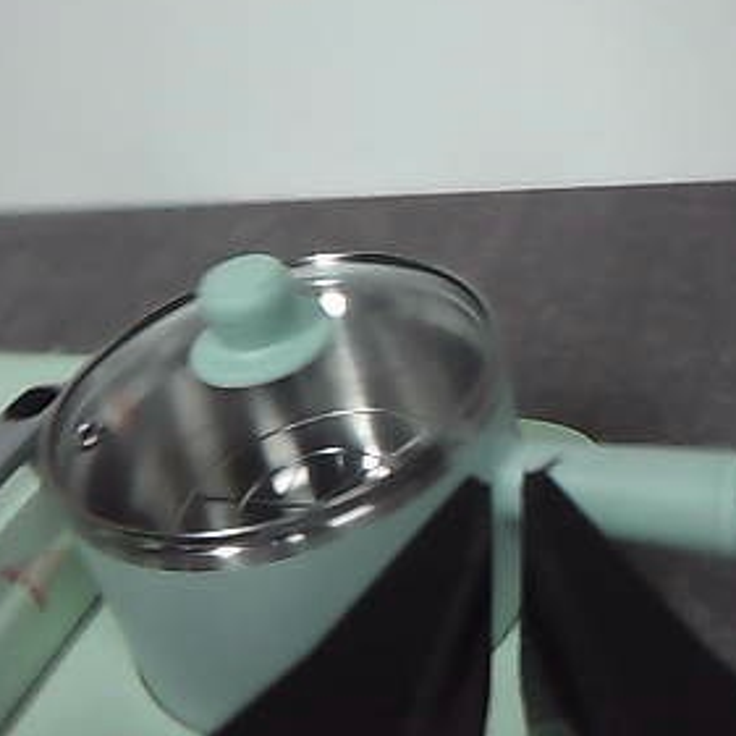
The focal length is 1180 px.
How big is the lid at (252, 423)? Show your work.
Actual span ≈ 15.2 cm
Edge pixels: (90, 537), (457, 281)
Apparent span = √((457 − 90)² + (537 − 281)²) = 447 px
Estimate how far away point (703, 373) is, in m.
0.603
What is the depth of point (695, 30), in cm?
74.4
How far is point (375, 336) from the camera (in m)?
0.446
